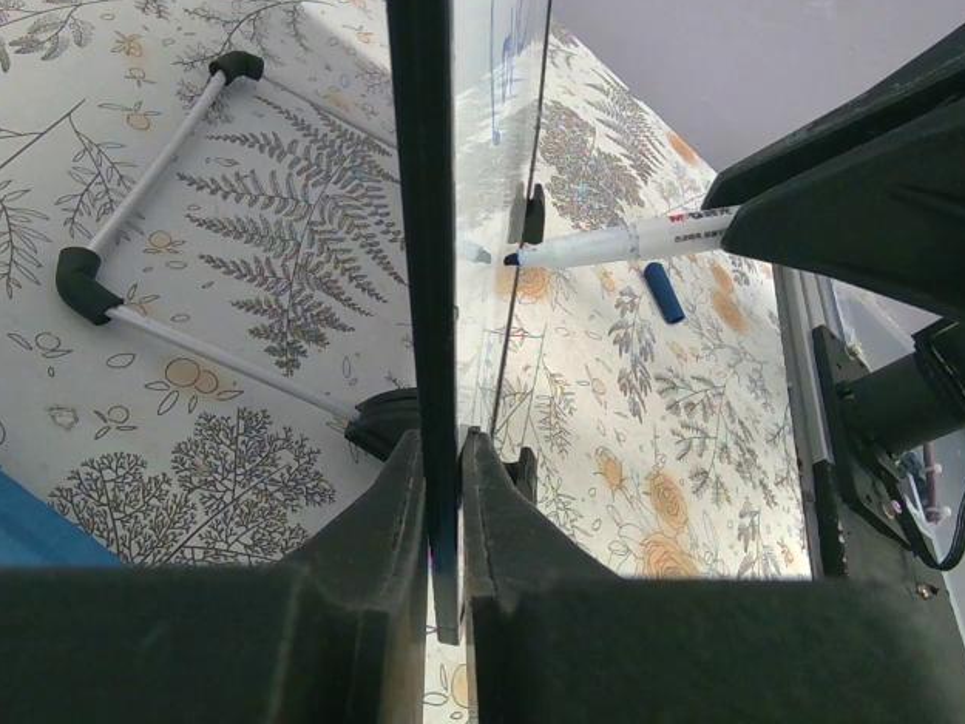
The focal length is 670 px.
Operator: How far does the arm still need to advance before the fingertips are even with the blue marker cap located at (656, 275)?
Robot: Approx. 24.4cm
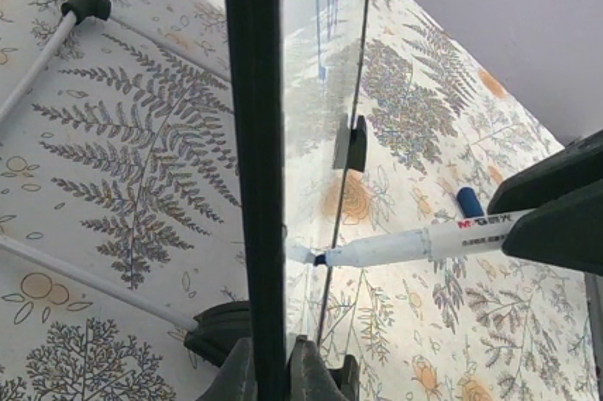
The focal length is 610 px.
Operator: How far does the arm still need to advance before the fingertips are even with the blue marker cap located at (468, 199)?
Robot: Approx. 24.4cm
